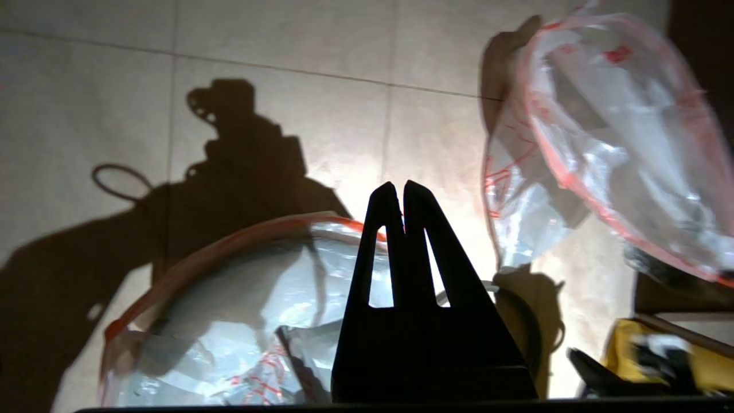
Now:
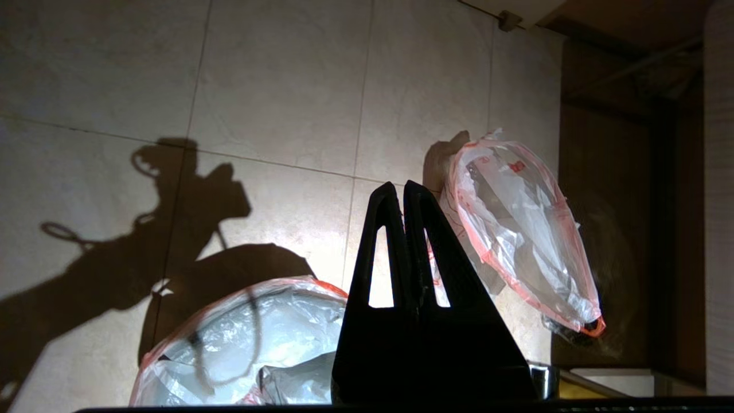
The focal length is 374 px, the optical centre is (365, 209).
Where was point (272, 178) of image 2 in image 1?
[286, 90]
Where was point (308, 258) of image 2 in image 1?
[337, 188]
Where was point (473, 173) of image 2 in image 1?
[551, 69]
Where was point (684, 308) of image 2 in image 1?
out of view
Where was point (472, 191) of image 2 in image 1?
[550, 94]
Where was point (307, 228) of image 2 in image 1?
[334, 152]
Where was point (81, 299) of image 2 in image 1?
[78, 243]
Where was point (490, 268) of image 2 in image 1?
[572, 194]
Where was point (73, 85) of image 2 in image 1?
out of view
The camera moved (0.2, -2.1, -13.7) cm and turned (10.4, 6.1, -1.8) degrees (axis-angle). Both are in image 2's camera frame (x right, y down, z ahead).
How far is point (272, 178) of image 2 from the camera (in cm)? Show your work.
Same point in image 1: (286, 90)
Lens distortion: small
Without the rotation = (286, 90) rotated by (-10.4, -6.1, 1.8) degrees = (250, 156)
Shift in x = 250 − 272 = -22 px
Pixels from centre = 250 − 365 = -115 px
Depth = (focal length × move right − pixels from centre × move ahead) / shift = (374 × 0.2 − (-115) × (-13.7)) / (-22) = (74.8 − 1575.5) / (-22) = -1500.7 / (-22) = 68.2 cm
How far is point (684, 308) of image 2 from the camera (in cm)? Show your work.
Same point in image 1: out of view, so can't triangulate
Depth by eye ≈ 92.3 cm
